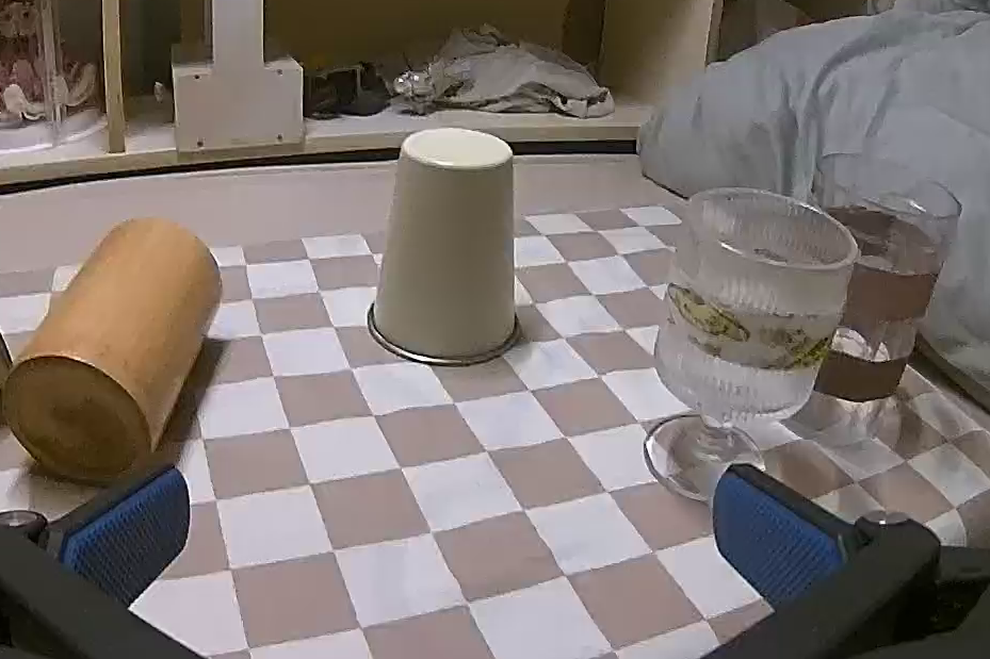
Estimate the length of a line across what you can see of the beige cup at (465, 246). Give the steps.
Real span: about 6.5 cm
Edges: (385, 246), (515, 246)
Apparent span = 515 - 385 = 130 px
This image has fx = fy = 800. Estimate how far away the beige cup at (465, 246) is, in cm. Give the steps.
Distance = focal length * real span / apparent span = 800 * 6.5 / 130 = 40.0 cm
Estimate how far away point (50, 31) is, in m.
0.695
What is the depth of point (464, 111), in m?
0.907
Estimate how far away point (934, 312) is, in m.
0.550
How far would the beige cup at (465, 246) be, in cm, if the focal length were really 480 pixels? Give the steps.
Distance = focal length * real span / apparent span = 480 * 6.5 / 130 = 24.0 cm
